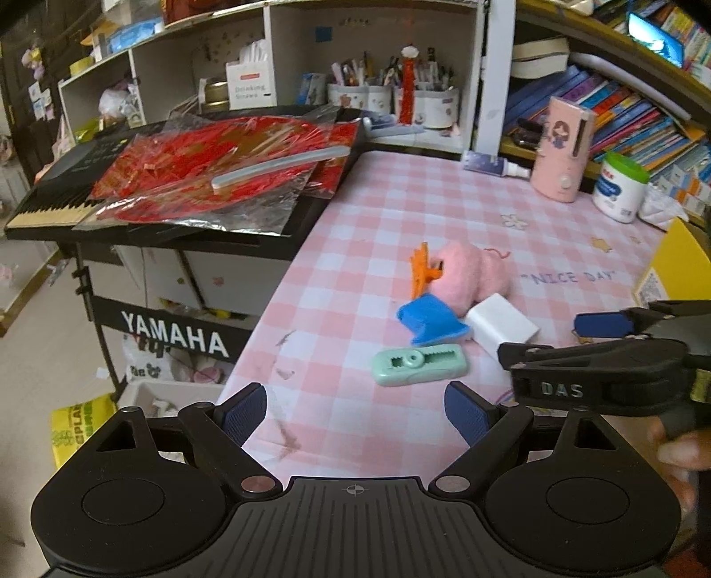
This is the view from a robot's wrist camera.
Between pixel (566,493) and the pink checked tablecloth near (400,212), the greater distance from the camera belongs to the pink checked tablecloth near (400,212).
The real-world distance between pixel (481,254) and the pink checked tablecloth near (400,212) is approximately 16 centimetres.
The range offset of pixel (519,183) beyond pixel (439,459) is 28 centimetres.
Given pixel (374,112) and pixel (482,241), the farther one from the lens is pixel (374,112).
